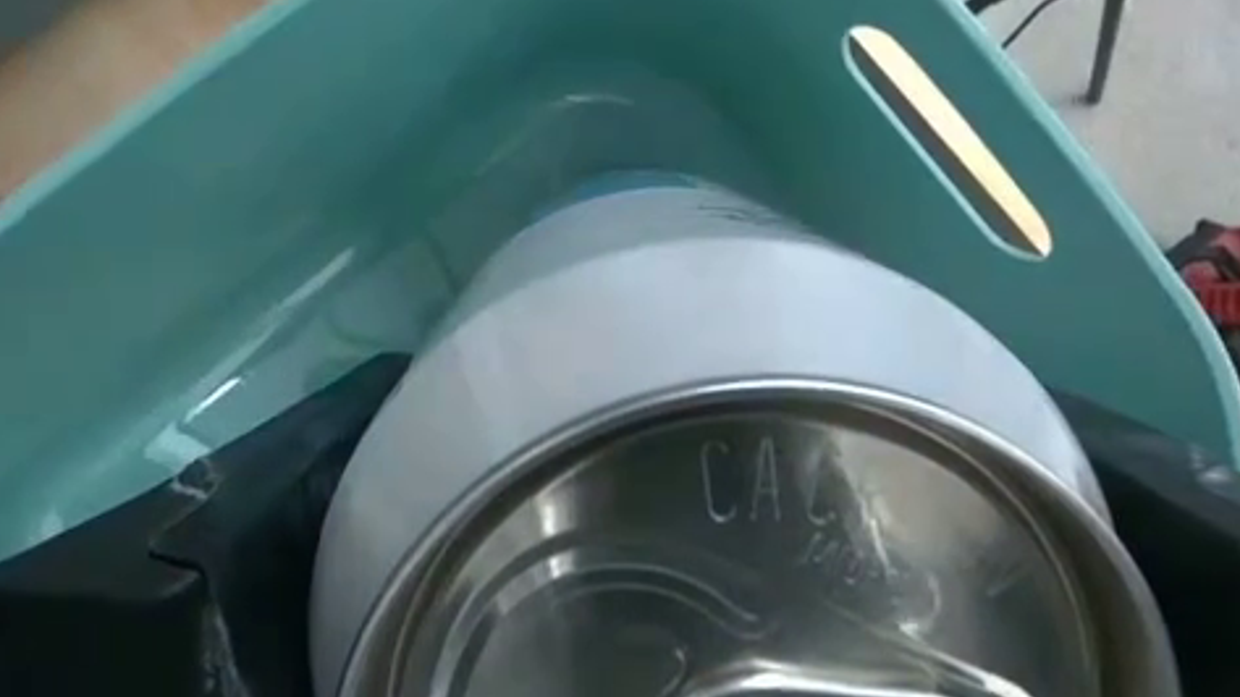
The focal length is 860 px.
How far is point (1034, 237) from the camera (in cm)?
13.9
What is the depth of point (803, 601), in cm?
6.5
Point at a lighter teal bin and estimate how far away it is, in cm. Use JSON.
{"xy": [580, 24], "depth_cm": 16.8}
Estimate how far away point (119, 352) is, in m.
0.149
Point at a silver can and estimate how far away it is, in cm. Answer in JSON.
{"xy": [714, 507], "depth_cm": 6.4}
